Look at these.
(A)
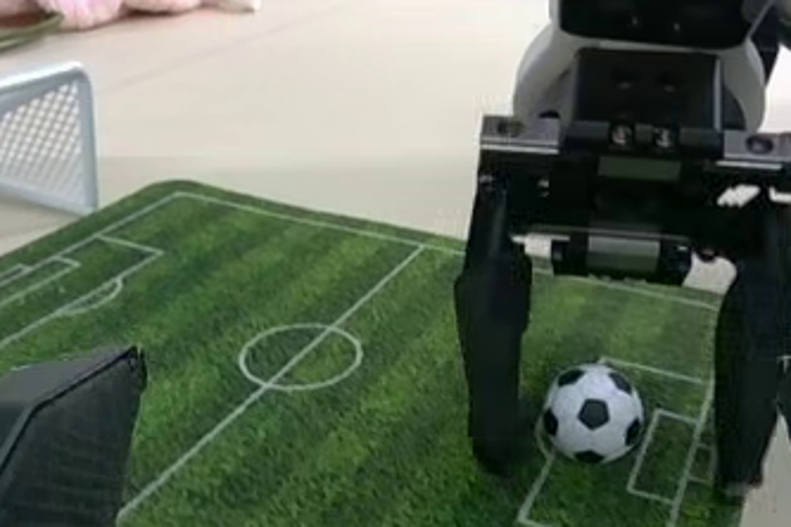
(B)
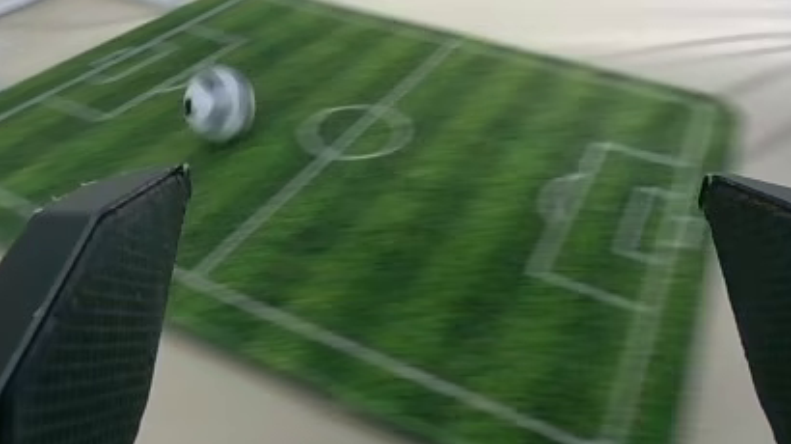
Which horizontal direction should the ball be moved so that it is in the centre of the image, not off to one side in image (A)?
Left

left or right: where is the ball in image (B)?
Left

